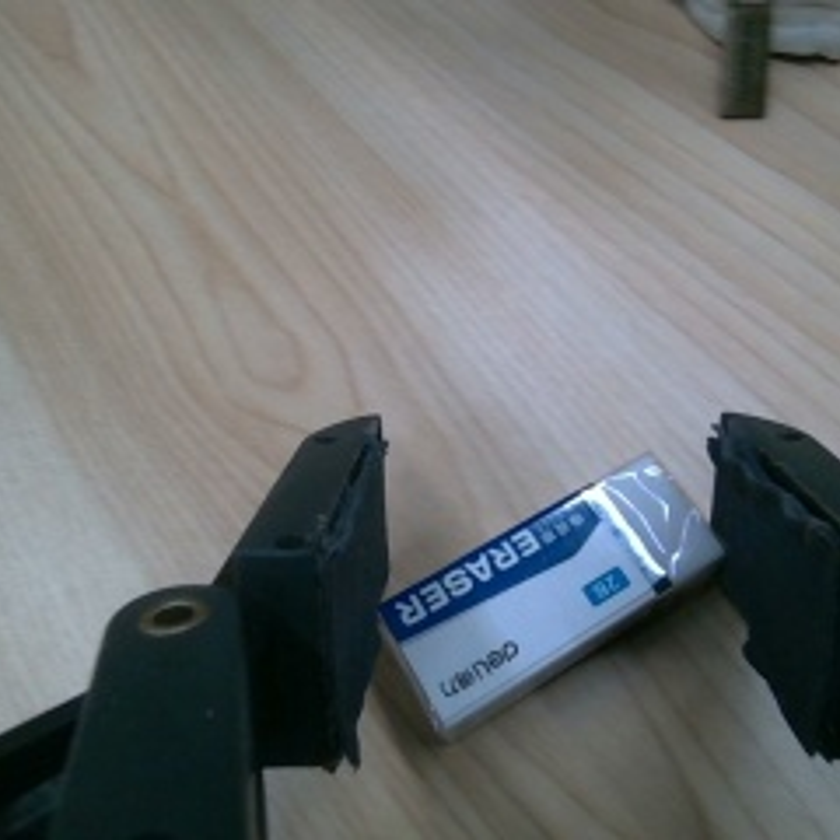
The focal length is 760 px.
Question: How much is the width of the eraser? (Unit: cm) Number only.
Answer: 1.5

